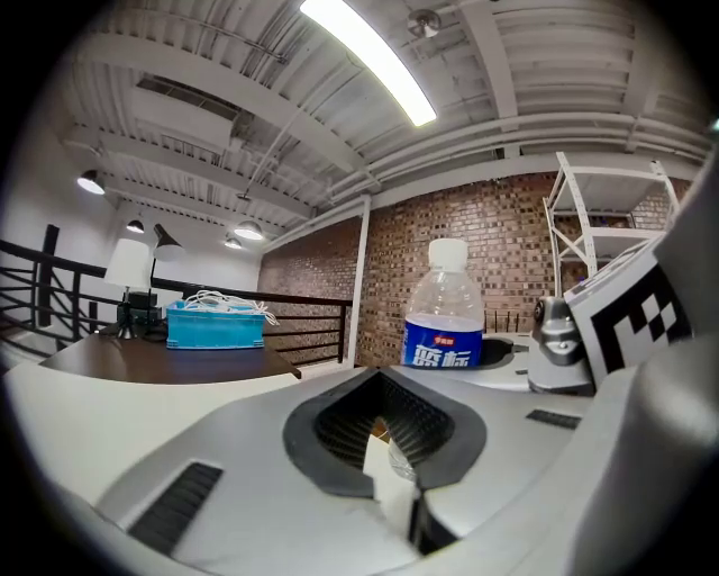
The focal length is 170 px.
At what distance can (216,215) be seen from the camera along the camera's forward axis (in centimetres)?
298.1

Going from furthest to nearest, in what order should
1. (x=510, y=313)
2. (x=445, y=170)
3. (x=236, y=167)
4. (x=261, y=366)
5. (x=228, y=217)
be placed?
(x=228, y=217)
(x=236, y=167)
(x=445, y=170)
(x=510, y=313)
(x=261, y=366)

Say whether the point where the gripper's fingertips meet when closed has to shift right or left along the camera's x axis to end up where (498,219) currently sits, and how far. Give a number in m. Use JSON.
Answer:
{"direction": "right", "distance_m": 1.216}

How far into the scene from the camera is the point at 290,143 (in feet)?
5.494

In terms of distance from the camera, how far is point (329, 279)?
2.668m

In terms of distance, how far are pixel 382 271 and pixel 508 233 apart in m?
1.397

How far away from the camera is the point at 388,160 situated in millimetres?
1570

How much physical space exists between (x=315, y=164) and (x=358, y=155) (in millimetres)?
690

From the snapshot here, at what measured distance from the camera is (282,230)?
13.980 feet

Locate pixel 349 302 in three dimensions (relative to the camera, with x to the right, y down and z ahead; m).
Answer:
(-0.232, 0.210, 2.147)

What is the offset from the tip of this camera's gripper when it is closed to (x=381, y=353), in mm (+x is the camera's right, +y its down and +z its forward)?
(144, 732, 1761)

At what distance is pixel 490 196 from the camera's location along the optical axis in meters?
1.366

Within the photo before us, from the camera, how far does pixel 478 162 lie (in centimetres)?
145.4

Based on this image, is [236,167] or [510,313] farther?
[236,167]

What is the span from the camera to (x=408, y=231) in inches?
75.69

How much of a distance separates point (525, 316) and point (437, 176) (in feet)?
5.779

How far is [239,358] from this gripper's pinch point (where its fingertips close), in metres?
0.627

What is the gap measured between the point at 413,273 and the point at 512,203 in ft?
4.064

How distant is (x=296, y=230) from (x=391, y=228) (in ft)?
7.778

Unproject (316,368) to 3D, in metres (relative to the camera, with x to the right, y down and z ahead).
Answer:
(-0.557, 0.890, 1.674)

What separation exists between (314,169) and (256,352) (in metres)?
2.600

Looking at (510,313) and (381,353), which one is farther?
(381,353)

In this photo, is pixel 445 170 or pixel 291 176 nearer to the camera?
pixel 445 170

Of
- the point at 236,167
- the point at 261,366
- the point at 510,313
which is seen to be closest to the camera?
the point at 261,366

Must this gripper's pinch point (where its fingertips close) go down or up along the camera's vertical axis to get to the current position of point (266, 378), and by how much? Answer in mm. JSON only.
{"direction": "down", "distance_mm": 207}

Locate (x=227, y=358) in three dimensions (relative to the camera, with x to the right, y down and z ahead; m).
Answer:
(-0.482, 0.249, 0.458)

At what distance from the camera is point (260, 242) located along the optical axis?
4.249 m
